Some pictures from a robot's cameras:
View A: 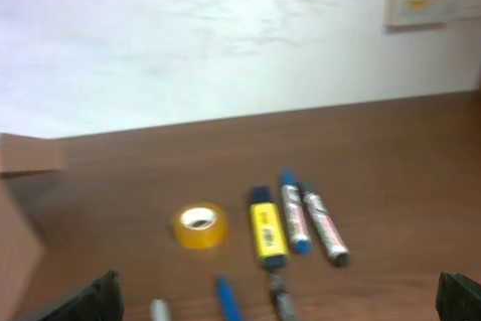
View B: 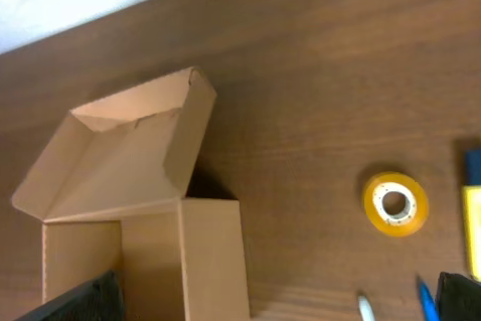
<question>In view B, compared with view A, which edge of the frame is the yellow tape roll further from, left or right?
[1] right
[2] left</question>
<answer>2</answer>
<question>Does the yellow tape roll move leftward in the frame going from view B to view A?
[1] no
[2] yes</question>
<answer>2</answer>
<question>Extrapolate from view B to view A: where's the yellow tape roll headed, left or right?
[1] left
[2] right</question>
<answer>1</answer>
